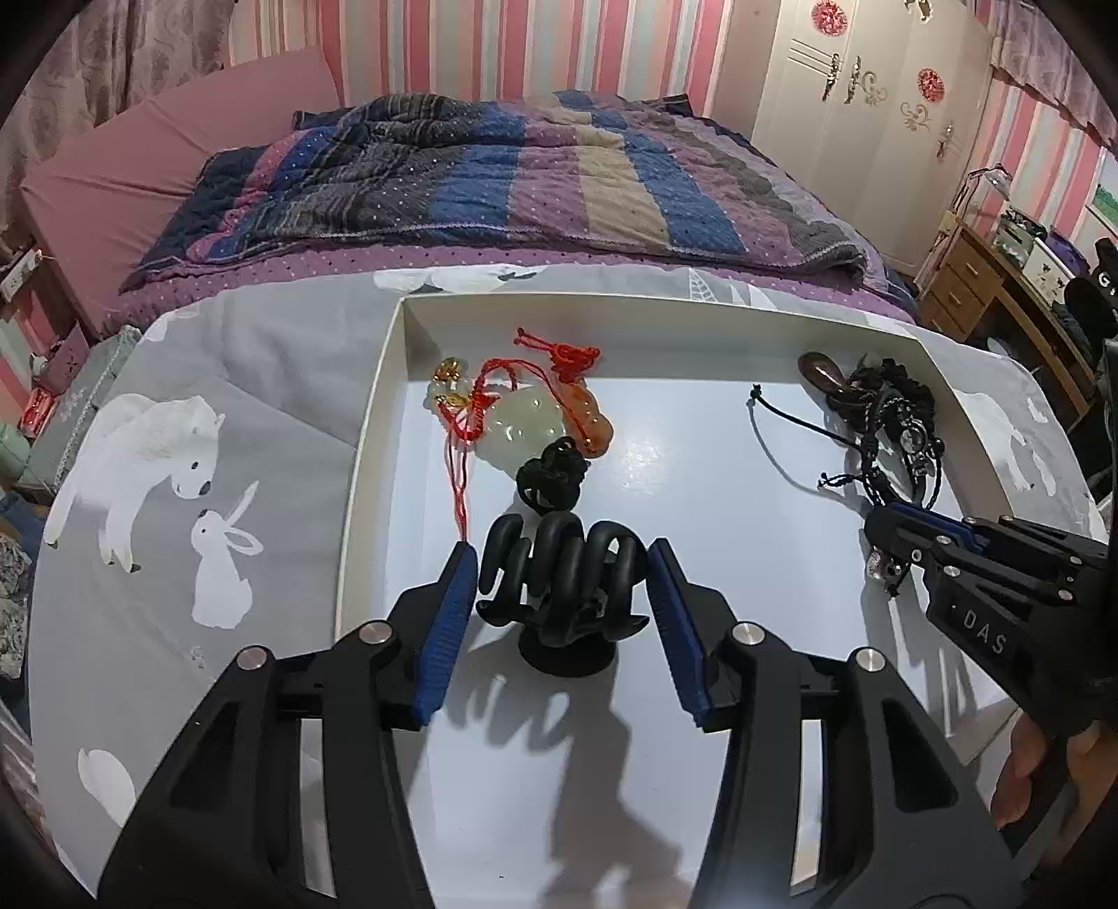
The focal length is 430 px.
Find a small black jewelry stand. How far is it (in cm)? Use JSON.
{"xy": [576, 613], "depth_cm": 10.0}
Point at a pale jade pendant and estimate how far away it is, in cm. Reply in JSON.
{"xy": [525, 421], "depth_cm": 17.2}
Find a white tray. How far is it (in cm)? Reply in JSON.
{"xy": [549, 790], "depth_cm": 10.4}
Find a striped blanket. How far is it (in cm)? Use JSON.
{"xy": [564, 168], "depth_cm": 93.7}
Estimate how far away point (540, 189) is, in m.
0.828
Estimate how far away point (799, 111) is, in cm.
137.0
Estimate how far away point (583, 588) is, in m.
0.100
